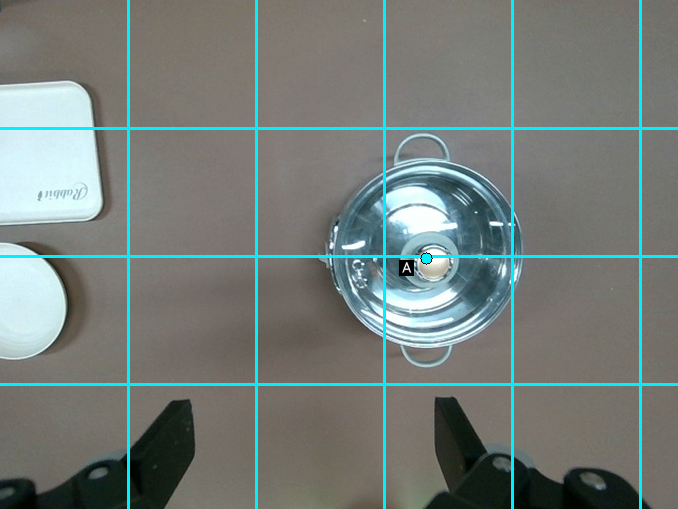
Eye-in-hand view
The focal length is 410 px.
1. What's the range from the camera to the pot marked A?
473 mm
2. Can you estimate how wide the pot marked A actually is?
243 mm
